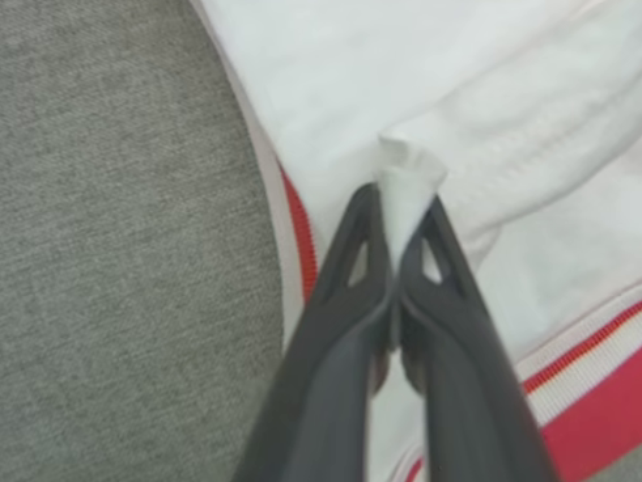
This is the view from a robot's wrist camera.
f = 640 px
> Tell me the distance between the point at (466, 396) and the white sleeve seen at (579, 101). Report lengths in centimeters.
~8.1 cm
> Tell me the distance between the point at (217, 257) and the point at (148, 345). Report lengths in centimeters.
~2.5 cm
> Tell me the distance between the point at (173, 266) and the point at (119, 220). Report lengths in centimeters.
~1.6 cm
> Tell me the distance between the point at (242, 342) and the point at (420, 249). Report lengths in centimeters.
~7.5 cm
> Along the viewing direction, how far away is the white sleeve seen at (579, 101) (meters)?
~0.127 m
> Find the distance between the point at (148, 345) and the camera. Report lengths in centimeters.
~15.3 cm
